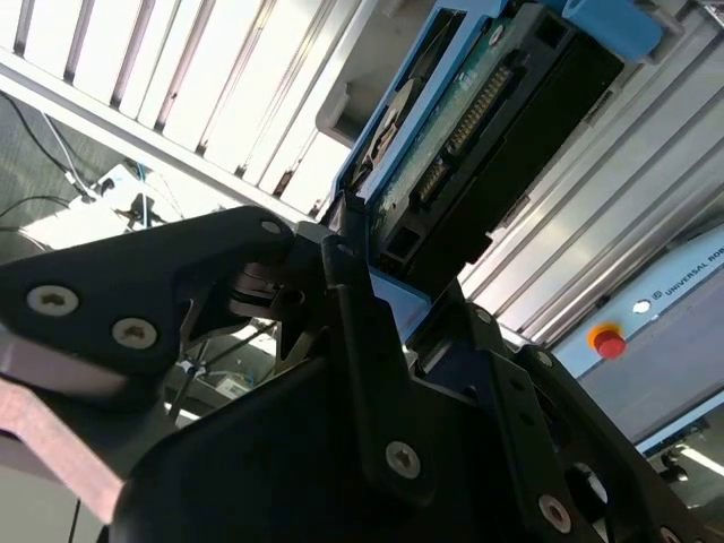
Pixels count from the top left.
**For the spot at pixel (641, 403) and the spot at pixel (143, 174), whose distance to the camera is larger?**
spot at pixel (143, 174)

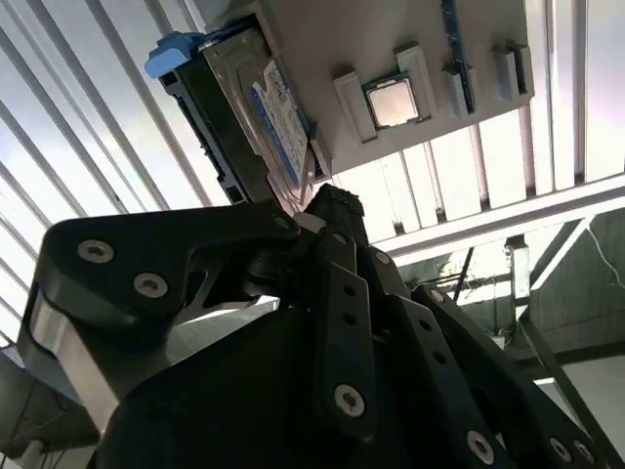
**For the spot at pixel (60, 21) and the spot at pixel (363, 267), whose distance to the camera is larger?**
spot at pixel (60, 21)

